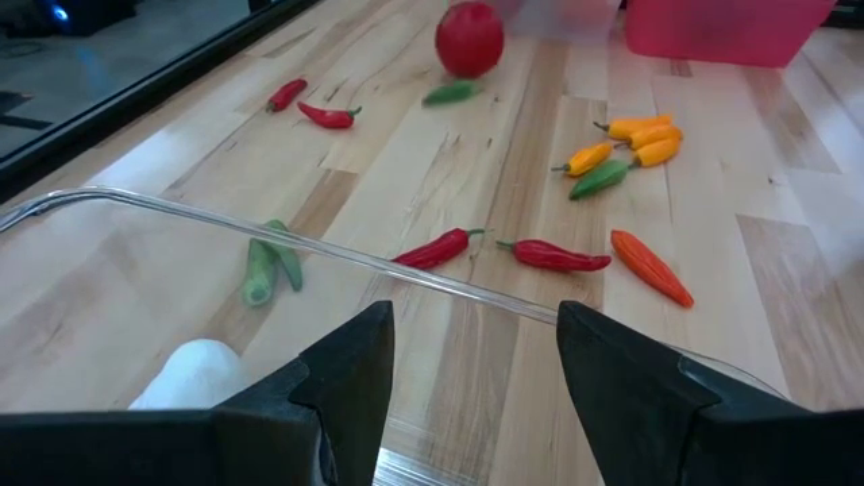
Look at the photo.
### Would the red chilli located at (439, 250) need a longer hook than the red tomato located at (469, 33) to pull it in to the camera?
No.

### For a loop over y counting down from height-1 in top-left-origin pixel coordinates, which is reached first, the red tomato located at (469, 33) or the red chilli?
The red chilli.

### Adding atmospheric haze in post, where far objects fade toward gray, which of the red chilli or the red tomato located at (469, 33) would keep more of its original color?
The red chilli.

